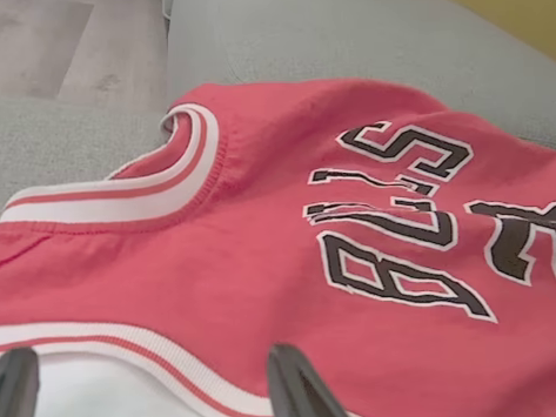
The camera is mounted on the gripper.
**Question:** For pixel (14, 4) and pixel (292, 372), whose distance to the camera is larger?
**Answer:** Given pixel (14, 4) and pixel (292, 372), the farther one from the lens is pixel (14, 4).

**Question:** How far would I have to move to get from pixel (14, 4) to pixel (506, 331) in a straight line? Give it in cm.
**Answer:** distance from pixel (14, 4) to pixel (506, 331) is roughly 220.9 centimeters

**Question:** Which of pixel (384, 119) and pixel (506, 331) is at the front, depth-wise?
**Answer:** Pixel (384, 119) and pixel (506, 331) differ in depth, and the closer of them is pixel (506, 331).

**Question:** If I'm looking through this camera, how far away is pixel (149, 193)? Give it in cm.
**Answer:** The z-distance from the camera to pixel (149, 193) is 24.5 centimeters.

